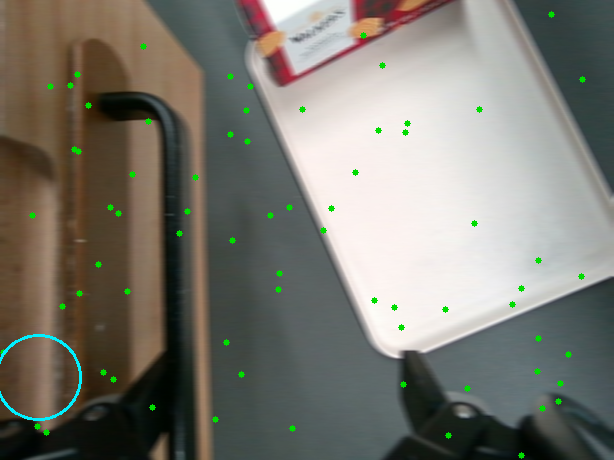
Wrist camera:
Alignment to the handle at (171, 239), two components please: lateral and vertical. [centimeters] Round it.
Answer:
4 to the left / 5 up
